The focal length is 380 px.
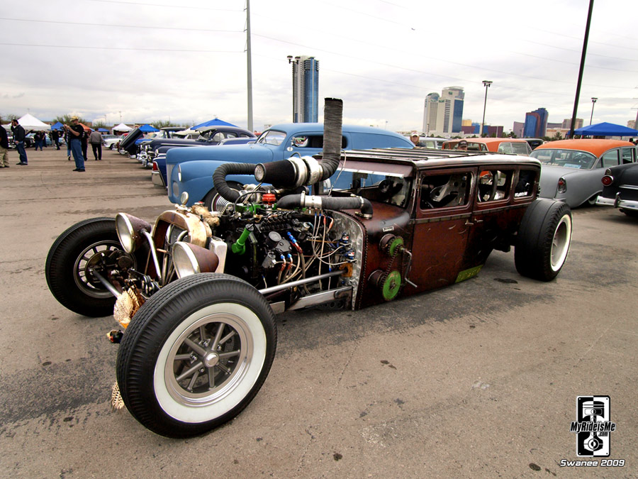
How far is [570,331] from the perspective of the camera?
349 centimetres

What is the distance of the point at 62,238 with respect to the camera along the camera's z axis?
3098 mm

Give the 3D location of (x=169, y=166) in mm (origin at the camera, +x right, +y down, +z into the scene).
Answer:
(-3083, -1508, 7773)

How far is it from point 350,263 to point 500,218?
214cm

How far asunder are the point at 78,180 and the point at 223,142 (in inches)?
222

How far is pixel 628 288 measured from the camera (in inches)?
179

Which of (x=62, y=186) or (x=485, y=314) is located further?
(x=62, y=186)

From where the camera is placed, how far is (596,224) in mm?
8008

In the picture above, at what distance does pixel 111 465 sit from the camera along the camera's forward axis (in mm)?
1924

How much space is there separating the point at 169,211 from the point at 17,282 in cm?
255

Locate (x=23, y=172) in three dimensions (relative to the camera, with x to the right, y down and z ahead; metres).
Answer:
(-11.71, -2.67, 14.93)

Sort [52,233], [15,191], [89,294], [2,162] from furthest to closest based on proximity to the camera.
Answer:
[2,162], [15,191], [52,233], [89,294]

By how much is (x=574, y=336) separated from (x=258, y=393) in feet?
9.39

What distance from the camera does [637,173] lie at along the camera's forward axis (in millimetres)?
7691

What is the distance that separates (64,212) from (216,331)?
7491mm

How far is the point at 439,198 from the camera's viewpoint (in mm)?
3924

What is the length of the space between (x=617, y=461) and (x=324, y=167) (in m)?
2.66

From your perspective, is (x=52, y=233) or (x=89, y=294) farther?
(x=52, y=233)

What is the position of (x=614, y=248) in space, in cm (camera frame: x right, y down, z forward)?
(492, 15, 627)

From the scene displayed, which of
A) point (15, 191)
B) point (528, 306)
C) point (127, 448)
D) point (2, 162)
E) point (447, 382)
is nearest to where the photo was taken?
point (127, 448)

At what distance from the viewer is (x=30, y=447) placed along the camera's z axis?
2.03 meters

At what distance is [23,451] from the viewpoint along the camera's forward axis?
200 cm
